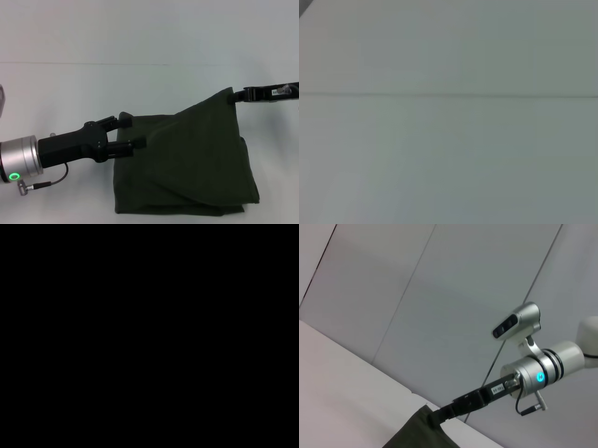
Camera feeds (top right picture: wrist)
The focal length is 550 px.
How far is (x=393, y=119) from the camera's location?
57.9 centimetres

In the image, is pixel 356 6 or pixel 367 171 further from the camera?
pixel 356 6

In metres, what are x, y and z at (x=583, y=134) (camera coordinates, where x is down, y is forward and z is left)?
(0.017, 0.423, -0.105)

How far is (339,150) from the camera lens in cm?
59.4

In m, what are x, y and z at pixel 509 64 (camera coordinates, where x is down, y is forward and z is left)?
(-0.046, 0.535, -0.059)

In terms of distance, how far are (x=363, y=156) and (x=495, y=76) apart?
0.155 meters

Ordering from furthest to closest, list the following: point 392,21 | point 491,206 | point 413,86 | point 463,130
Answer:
1. point 392,21
2. point 413,86
3. point 463,130
4. point 491,206

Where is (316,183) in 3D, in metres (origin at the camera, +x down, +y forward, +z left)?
(0.074, 0.577, 0.136)

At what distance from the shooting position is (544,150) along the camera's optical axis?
0.434m

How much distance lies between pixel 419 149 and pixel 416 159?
0.039 ft

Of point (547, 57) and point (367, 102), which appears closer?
point (547, 57)

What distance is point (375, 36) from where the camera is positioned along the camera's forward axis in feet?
2.387

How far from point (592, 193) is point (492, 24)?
27.0 centimetres

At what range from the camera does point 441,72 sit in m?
0.589

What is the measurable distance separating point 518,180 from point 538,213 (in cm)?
3.9

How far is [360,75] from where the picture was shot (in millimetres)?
679

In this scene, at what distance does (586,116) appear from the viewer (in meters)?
0.434

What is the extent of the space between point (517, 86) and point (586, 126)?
0.097 metres

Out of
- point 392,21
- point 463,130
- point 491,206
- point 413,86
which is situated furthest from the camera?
point 392,21

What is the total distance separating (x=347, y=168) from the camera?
1.849 feet

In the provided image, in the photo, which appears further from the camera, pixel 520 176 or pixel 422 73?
pixel 422 73

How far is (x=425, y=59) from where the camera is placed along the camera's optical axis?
2.051 feet
